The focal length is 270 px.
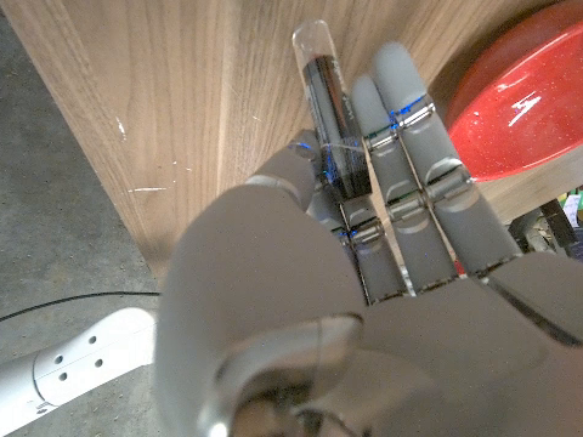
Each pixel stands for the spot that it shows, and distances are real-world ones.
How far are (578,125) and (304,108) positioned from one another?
0.821 ft

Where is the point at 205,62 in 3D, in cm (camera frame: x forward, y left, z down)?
(19.5, 5.6, -9.6)

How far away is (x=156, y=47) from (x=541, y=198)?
0.630 m

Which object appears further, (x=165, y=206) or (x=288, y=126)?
(x=165, y=206)

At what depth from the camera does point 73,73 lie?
197 millimetres

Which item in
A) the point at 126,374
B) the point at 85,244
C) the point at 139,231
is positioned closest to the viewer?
the point at 139,231

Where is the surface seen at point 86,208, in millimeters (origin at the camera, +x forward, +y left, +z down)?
(824, 557, -23)

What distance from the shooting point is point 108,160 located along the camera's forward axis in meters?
0.269

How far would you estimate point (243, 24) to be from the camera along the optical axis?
17.6cm

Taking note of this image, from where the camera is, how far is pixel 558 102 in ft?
0.738

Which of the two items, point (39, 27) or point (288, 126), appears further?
point (288, 126)

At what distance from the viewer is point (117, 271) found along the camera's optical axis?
77.3 cm

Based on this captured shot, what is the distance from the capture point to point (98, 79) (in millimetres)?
201

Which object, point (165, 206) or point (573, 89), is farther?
point (165, 206)

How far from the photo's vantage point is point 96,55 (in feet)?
0.617

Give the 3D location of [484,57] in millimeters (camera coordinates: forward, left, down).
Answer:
(180, -137, -105)

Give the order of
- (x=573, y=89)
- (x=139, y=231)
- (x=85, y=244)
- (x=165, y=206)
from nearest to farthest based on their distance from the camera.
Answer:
1. (x=573, y=89)
2. (x=165, y=206)
3. (x=139, y=231)
4. (x=85, y=244)

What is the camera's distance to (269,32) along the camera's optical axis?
18.0 centimetres

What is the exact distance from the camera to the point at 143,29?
17.6 cm

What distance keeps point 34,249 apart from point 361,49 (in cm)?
89.7

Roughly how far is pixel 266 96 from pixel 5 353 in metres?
0.817

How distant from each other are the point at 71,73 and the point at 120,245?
2.308ft

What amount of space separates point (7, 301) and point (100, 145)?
0.690 m
